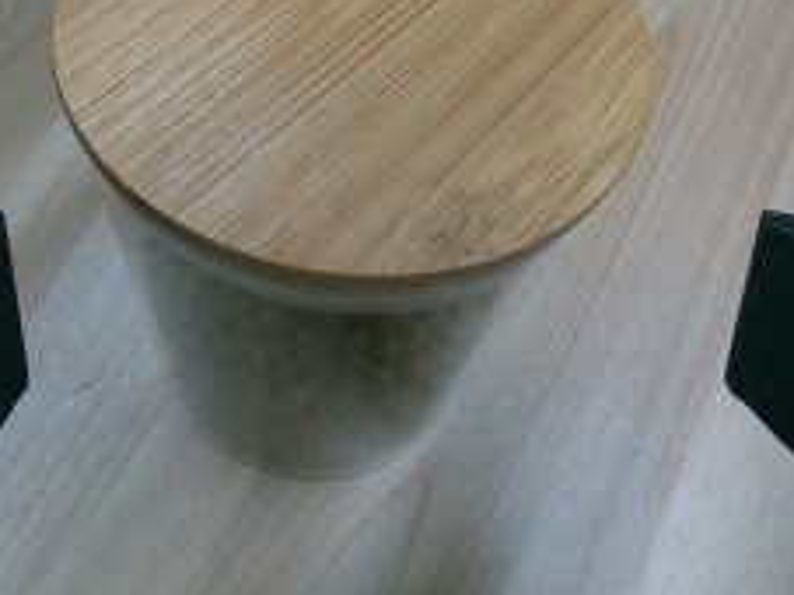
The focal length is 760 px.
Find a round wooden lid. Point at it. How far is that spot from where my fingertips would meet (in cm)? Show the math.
Where the fingertips would meet: pixel (379, 252), depth ≈ 11.2 cm
Round wooden lid: pixel (355, 43), depth ≈ 8.3 cm
Ahead = object depth - fingertip depth = 8.3 - 11.2 = -2.9 cm
Right of the fingertips ≈ -0.5 cm
Down from the fingertips ≈ -2.3 cm
Straight-line distance = √(ahead² + right² + down²) = √((-2.9)² + (-0.5)² + (-2.3)²) = 3.7 cm
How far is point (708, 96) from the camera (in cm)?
19.2
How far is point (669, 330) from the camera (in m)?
0.160
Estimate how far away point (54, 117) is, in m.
0.180
